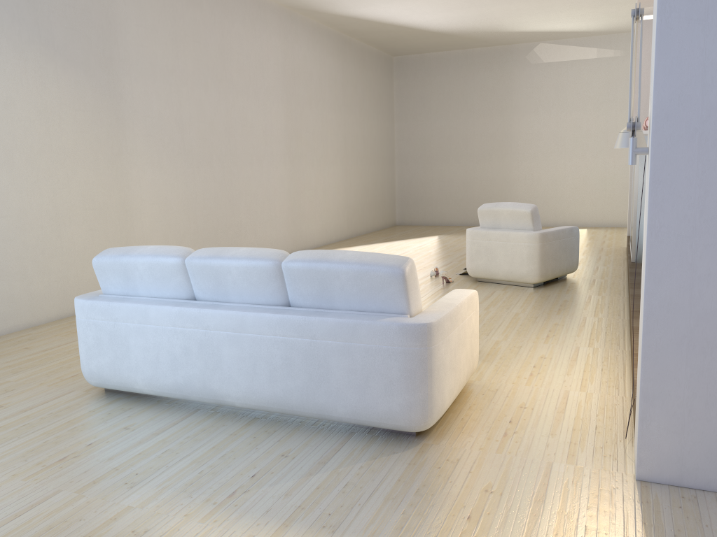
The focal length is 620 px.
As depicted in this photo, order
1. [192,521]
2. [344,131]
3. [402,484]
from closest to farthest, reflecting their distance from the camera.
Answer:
[192,521], [402,484], [344,131]

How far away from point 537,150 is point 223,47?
7.02 metres

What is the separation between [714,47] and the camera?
6.96 ft

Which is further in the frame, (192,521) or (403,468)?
(403,468)

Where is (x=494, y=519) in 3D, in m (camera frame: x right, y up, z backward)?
(0.48, -0.89, -2.20)

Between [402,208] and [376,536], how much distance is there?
11.7 m

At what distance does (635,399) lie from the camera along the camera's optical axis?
285cm

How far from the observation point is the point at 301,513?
228cm

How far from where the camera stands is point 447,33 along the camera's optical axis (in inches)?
435

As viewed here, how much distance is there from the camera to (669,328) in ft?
7.59

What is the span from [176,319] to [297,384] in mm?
746

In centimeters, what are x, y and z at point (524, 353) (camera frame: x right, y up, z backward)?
(111, -57, -413)

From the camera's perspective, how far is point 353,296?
2917 mm

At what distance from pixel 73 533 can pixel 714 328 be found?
7.90 feet

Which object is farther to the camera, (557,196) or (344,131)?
(557,196)

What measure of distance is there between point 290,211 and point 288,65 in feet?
7.00

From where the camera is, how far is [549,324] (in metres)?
4.85

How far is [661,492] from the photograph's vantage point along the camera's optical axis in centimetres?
235

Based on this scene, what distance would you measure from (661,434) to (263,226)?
6802 mm

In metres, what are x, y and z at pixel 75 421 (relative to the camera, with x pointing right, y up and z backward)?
(-1.45, -0.79, -3.19)

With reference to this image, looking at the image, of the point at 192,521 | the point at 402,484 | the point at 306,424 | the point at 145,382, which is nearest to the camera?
the point at 192,521

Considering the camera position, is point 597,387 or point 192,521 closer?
point 192,521

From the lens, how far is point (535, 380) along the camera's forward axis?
361 centimetres
